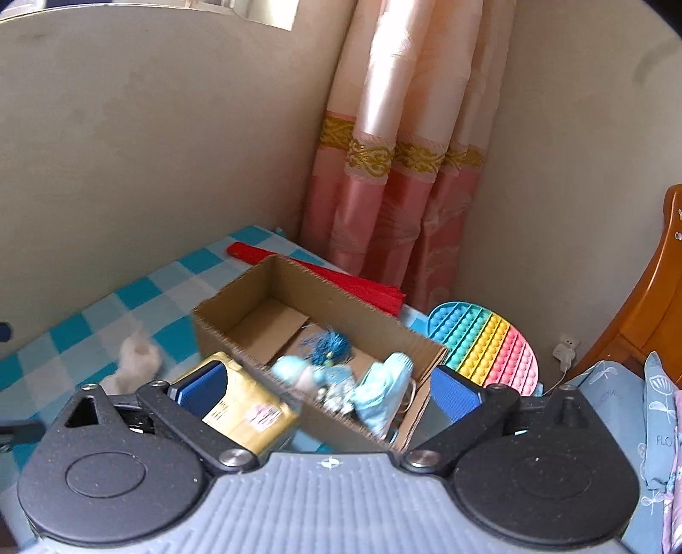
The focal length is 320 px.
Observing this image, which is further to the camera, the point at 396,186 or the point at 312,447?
the point at 396,186

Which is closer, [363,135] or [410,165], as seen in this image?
[363,135]

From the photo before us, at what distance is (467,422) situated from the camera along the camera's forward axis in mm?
69

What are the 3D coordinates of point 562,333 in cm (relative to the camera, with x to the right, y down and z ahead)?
(85.0, 15.0, 92.9)

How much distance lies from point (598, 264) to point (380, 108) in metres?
0.897

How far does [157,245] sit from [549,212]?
104.5cm

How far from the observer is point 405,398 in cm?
32.0

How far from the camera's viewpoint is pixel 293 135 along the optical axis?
52.6cm

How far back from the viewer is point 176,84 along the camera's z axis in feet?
0.933

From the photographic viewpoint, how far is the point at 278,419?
225mm

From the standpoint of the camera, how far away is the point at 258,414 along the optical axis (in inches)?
8.83

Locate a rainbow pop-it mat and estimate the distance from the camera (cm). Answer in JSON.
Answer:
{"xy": [486, 345], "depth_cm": 42.2}

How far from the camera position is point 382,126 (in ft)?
1.398

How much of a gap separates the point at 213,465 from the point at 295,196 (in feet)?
2.079

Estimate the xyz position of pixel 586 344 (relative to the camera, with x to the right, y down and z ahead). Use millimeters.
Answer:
(944, 191, 879)

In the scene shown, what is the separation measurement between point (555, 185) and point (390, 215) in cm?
63.7

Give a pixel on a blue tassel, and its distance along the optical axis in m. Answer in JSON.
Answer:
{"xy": [330, 343], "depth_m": 0.349}

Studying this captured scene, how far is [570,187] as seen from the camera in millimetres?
735

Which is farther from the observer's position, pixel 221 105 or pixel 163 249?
pixel 163 249
